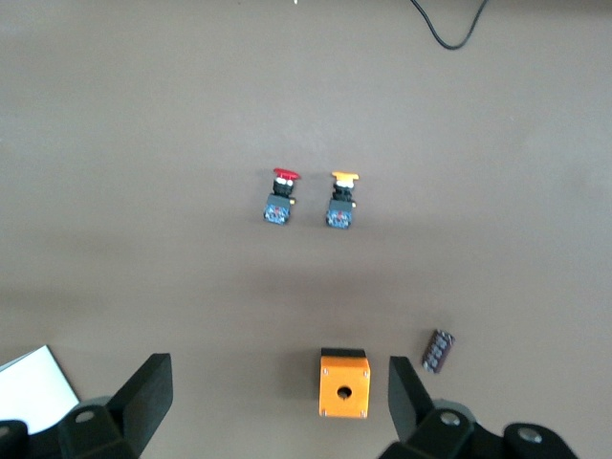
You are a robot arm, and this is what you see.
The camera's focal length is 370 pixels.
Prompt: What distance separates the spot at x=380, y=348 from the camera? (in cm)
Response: About 60 centimeters

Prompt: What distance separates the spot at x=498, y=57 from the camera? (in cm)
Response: About 52 centimeters

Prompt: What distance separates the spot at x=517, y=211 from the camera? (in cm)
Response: About 56 centimeters

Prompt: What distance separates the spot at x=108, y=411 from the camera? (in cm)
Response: About 11 centimeters

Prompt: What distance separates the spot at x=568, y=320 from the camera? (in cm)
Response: About 58 centimeters

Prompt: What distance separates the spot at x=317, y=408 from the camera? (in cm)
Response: About 62 centimeters

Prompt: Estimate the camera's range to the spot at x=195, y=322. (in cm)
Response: About 60 centimeters

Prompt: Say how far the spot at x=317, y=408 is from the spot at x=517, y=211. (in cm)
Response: About 45 centimeters

